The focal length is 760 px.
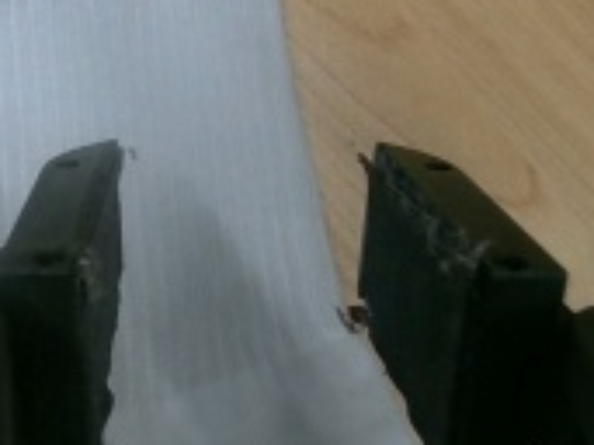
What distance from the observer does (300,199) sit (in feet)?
0.489

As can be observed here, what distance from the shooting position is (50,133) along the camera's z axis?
13.9 cm

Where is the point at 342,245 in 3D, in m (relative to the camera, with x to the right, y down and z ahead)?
(0.008, 0.004, 0.149)

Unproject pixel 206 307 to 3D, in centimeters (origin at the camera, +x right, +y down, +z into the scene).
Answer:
(-1.7, 1.6, 14.0)

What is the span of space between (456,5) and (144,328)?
0.314ft

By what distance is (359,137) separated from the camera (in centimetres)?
15.5

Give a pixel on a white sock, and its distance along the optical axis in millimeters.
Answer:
(126, 85), 145 millimeters

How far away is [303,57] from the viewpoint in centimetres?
15.6

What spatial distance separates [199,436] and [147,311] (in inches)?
0.94

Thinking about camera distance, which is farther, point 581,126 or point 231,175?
point 581,126

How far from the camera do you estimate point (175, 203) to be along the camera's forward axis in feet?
0.469

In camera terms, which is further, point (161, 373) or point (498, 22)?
point (498, 22)

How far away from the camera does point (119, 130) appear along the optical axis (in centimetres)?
14.3

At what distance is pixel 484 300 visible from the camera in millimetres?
75

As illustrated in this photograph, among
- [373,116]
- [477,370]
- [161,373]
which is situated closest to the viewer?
[477,370]

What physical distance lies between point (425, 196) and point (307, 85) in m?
0.072

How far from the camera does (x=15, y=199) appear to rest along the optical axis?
0.442 feet
